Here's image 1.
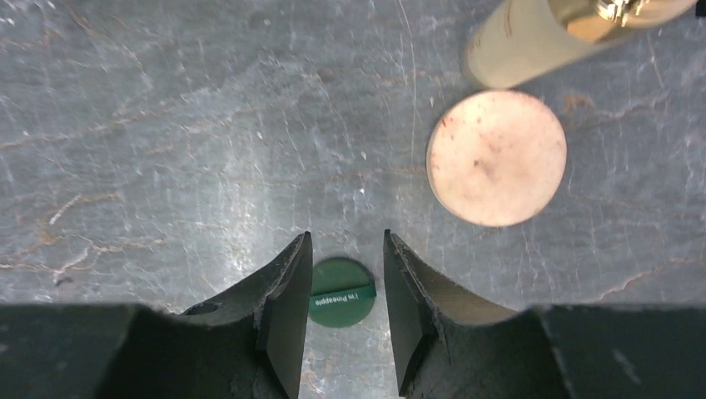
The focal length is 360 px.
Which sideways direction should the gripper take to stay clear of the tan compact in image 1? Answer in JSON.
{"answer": "left"}

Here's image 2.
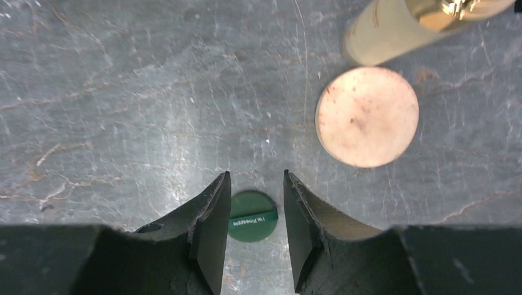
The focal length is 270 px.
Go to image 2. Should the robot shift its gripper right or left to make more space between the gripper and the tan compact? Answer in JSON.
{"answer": "left"}

